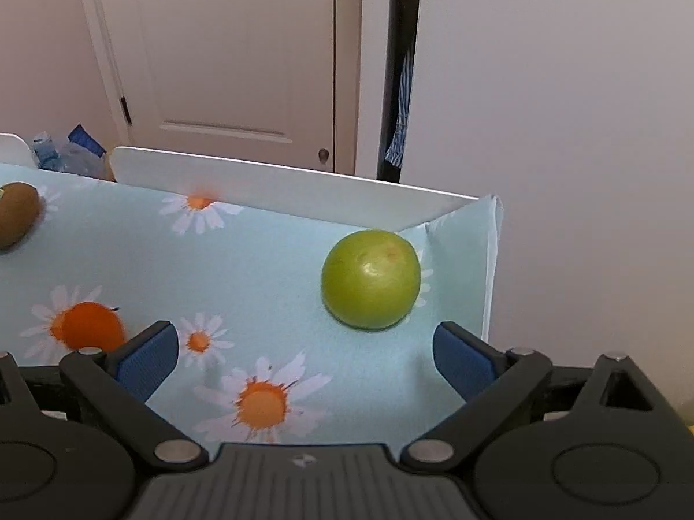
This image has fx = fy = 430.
Looking at this photo, which side of the kiwi at 8,211 holds the green round fruit at 371,274, right or left? Answer: right
After a left-right flip of the picture, where would the kiwi at 8,211 sit relative to the green round fruit at 371,274: left or right? Answer: right
